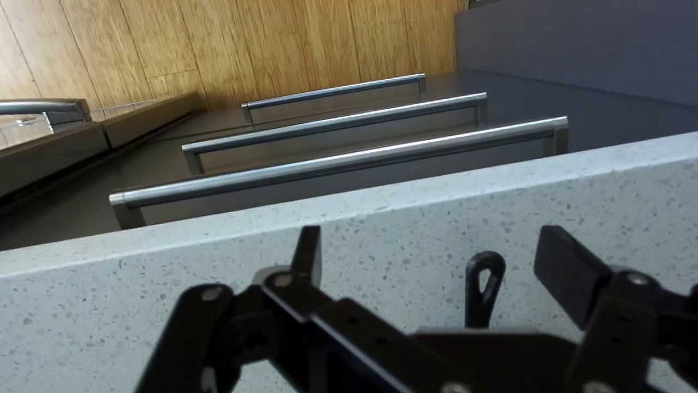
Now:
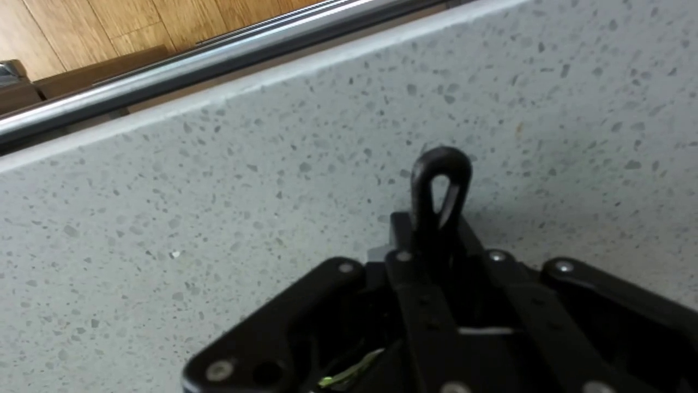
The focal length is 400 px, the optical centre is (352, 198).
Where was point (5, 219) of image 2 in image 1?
[193, 273]
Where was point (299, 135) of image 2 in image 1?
[408, 241]
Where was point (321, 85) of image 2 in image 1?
[429, 213]
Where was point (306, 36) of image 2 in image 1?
[394, 156]
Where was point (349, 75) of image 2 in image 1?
[448, 209]
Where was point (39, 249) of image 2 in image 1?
hidden
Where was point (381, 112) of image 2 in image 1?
[464, 233]
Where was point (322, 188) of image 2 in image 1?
[414, 276]
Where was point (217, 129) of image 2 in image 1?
[356, 231]
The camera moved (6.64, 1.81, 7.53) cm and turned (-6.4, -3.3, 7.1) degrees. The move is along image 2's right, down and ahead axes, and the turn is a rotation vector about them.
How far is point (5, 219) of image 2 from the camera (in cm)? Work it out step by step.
Same point in image 1: (193, 273)
Lens distortion: small
Corrected for the turn = (193, 273) rotated by (6.4, 3.3, -7.1) degrees = (229, 243)
Disparity in x = 229 - 5 = 224 px
Pixels from centre = 229 - 352 = -123 px
Depth = (focal length × move right - pixels from centre × move ahead) / disparity = (400 × 6.64 - (-123) × 7.53) / 224 = (2656 - (-926.19)) / 224 = 3582.19 / 224 = 16.0 cm
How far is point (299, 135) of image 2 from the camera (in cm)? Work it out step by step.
Same point in image 1: (408, 241)
Lens distortion: small
Corrected for the turn = (408, 241) rotated by (6.4, 3.3, -7.1) degrees = (434, 188)
Disparity in x = 434 - 299 = 135 px
Pixels from centre = 434 - 352 = 82 px
Depth = (focal length × move right - pixels from centre × move ahead) / disparity = (400 × 6.64 - 82 × 7.53) / 135 = (2656 - 617.46) / 135 = 2038.54 / 135 = 15.1 cm
